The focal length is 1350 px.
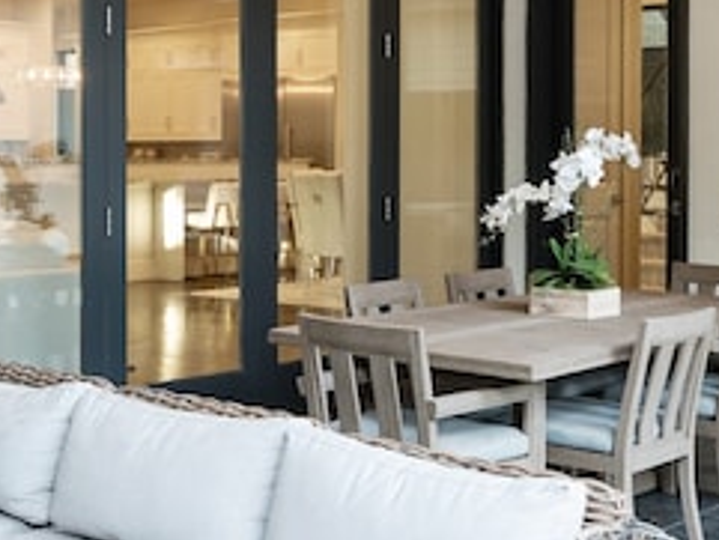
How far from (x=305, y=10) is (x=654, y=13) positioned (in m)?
2.01

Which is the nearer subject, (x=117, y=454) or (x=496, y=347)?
(x=117, y=454)

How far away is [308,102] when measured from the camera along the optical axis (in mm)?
6352

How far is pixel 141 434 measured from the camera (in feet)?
9.56

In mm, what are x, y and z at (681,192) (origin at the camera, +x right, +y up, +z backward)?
(1603, 400, -7116)

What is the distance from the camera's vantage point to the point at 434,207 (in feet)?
23.5

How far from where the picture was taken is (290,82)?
6.25 metres

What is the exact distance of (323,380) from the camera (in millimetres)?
4035

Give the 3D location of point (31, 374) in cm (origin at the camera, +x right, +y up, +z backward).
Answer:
(-84, -27, -343)

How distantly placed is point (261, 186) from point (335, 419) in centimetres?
192

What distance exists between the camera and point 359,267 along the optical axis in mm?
6721

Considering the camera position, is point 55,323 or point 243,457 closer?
point 243,457

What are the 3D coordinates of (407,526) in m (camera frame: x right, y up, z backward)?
(0.08, -0.44, -2.43)

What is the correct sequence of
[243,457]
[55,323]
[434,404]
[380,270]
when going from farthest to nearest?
[380,270] > [55,323] > [434,404] > [243,457]

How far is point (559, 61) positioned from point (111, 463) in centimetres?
510

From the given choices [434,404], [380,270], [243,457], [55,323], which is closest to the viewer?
[243,457]

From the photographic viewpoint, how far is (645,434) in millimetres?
4229

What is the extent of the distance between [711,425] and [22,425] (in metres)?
2.46

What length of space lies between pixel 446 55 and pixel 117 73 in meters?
2.35

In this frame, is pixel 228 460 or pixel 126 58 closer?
pixel 228 460

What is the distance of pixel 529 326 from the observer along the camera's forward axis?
4.57m

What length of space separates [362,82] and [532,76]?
1203 millimetres

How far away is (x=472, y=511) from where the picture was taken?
94.0 inches
